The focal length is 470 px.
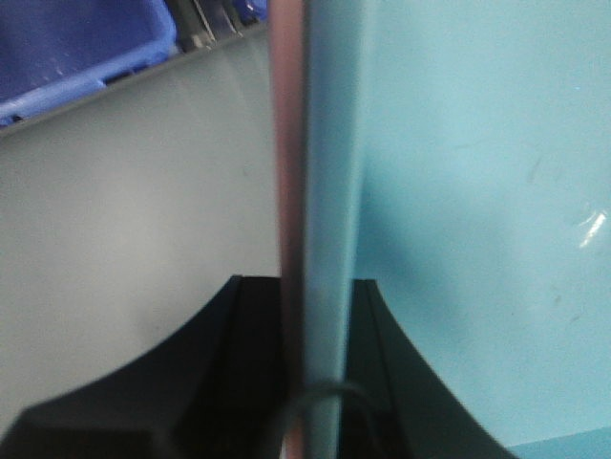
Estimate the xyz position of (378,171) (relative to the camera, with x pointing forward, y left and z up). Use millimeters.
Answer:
(219, -39, 17)

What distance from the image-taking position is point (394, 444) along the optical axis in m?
0.063

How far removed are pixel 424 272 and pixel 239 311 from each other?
0.171 meters

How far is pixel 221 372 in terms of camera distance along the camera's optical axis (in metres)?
0.077

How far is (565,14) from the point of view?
19.6 centimetres

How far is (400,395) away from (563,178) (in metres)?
0.208

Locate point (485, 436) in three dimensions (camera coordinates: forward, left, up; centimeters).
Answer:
(6.5, -2.6, -3.1)

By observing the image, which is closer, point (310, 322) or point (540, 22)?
point (310, 322)

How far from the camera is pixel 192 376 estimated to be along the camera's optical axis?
0.233ft

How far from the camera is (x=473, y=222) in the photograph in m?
0.247

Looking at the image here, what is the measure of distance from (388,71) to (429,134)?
45 millimetres

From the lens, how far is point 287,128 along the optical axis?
7.5 centimetres

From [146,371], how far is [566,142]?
23.1 cm

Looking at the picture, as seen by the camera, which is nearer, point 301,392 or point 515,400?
point 301,392

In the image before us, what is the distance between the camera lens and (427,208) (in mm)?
240

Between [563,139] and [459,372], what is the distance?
0.129 metres

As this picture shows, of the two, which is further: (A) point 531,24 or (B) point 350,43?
(A) point 531,24

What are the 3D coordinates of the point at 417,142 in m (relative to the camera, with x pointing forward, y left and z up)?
(0.231, -0.059, 0.032)

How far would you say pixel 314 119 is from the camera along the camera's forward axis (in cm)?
7.0

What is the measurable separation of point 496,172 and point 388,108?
7.6 cm

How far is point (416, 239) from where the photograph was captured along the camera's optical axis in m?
0.242
